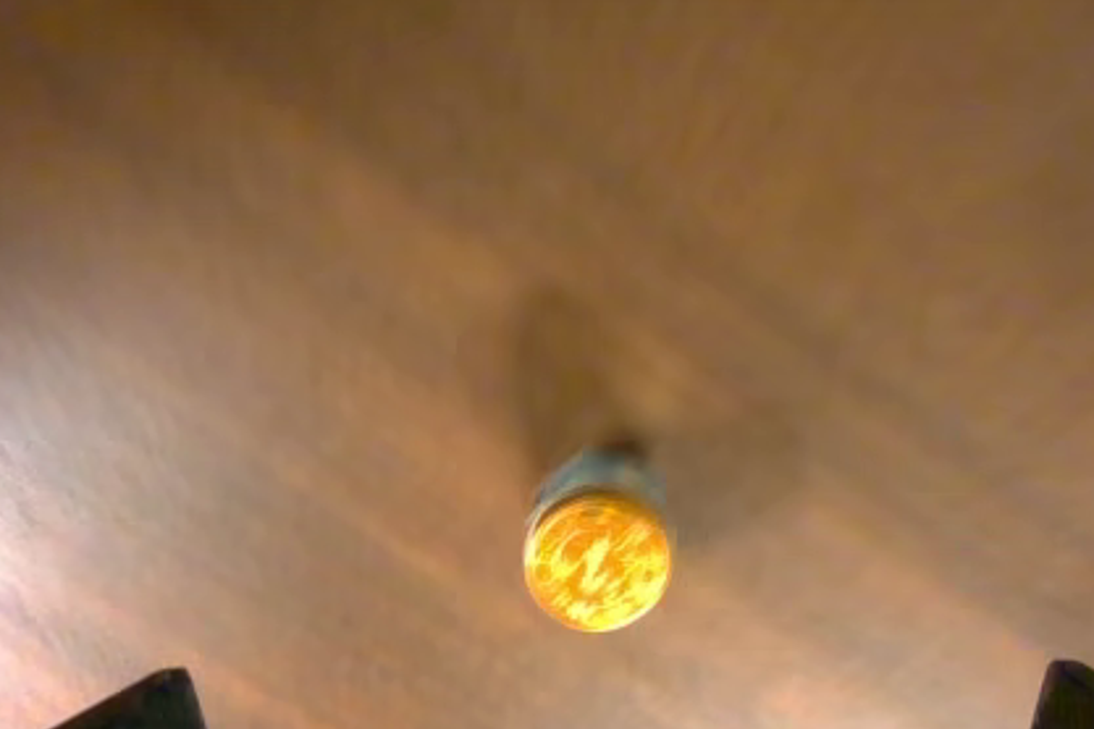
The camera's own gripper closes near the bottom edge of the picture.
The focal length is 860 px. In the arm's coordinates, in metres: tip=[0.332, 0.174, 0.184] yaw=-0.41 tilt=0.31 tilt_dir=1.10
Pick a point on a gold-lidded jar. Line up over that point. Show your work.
Gold-lidded jar: at (599, 536)
Going straight down, the gripper lands at: (615, 425)
Offset right in the picture ≈ -0.003 m
Offset up in the picture ≈ -0.022 m
Picture right, in the arm's axes = (cos(yaw), sin(yaw)) = (cos(-0.41), sin(-0.41)) = (0.917, -0.399)
Picture up, in the arm's axes = (-sin(yaw), cos(yaw)) = (0.399, 0.917)
Move = offset right * picture right + offset up * picture up = -0.003 * (0.917, -0.399) + (-0.022) * (0.399, 0.917) = (-0.012, -0.019) m
Target = tip + move = (0.332, 0.174) + (-0.012, -0.019) = (0.320, 0.155) m
Length of the move = sqrt((-0.012)^2 + (-0.019)^2) = 0.022 m
Lined up to begin with (within 0.02 m)? 0.022 >= 0.02, so no
